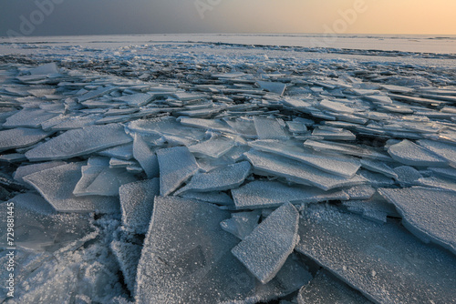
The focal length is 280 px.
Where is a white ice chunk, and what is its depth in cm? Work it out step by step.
Location: (298, 171)
Edge pixels: (245, 157), (366, 182)
Apparent size = √((366 - 245)² + (182 - 157)²) = 124 px
Physical size ≈ 78.0 cm
Depth = focal length · physical size / apparent size = 280 · 78.0 / 124 = 176.1 cm
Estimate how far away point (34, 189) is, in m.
1.729
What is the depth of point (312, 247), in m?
1.343
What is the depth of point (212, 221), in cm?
149.6
